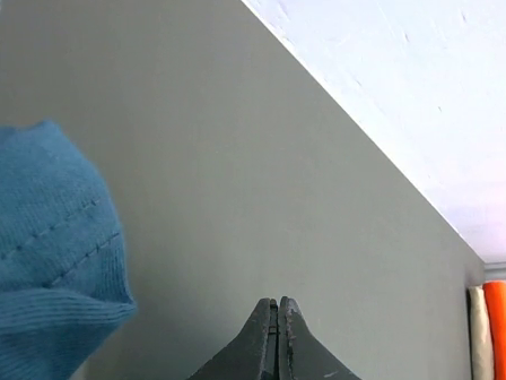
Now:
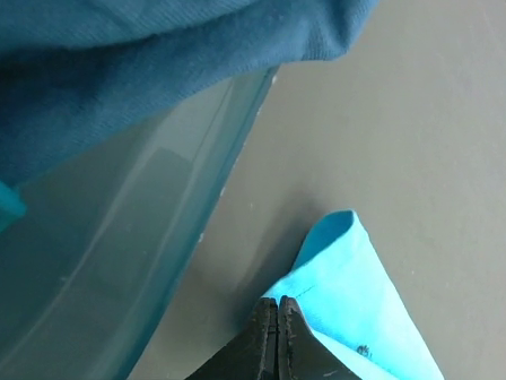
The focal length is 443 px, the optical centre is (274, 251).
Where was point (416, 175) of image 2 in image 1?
out of view
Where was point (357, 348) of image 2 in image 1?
out of view
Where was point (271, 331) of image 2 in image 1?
on the gripper
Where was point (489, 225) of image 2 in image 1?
[375, 355]
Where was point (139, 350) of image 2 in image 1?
out of view
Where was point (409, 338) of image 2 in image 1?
out of view
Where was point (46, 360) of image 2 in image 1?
out of view
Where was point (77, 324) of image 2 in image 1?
out of view
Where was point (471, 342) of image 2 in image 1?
out of view
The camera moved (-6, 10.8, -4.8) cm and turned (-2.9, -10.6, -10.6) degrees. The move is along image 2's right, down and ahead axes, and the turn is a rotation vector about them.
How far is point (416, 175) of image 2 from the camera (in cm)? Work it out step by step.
Same point in image 1: out of view, so can't triangulate
Depth by eye ~ 27.9 cm
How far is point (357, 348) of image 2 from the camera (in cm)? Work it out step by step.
Same point in image 1: out of view, so can't triangulate
Depth by eye ~ 19.7 cm
